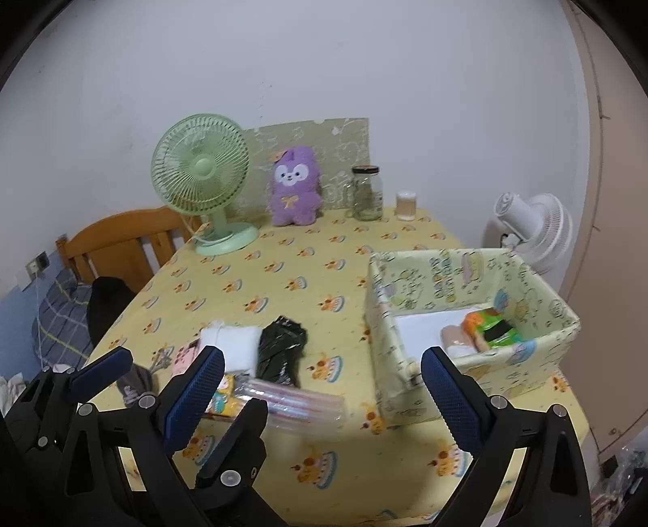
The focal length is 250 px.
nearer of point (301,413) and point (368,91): Point (301,413)
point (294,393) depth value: 8 inches
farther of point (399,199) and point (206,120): Point (399,199)
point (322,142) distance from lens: 25 inches
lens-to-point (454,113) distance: 22 inches
